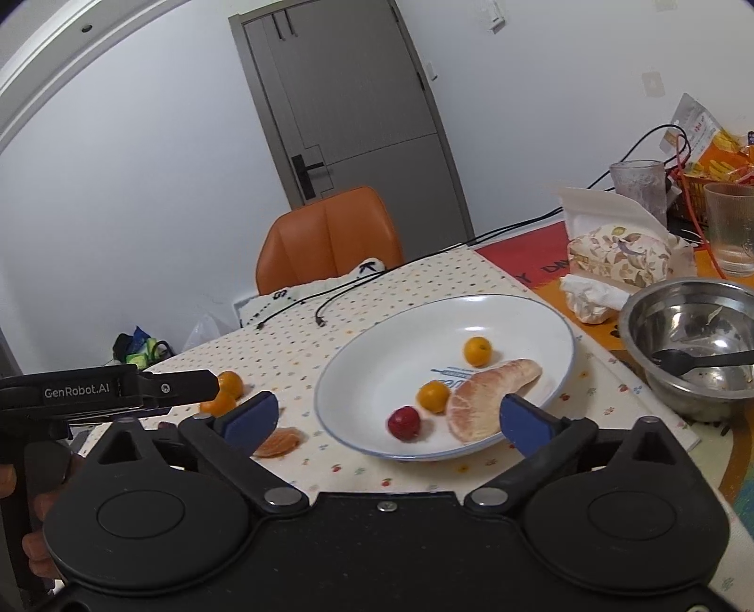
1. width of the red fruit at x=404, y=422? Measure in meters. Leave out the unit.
0.024
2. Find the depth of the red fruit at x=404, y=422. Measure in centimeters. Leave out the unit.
23.7
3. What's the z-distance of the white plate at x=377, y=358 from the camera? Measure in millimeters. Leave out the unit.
339
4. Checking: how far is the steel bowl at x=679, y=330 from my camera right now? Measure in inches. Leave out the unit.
8.2
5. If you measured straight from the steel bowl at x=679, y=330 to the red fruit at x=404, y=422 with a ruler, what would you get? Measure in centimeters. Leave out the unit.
23.0
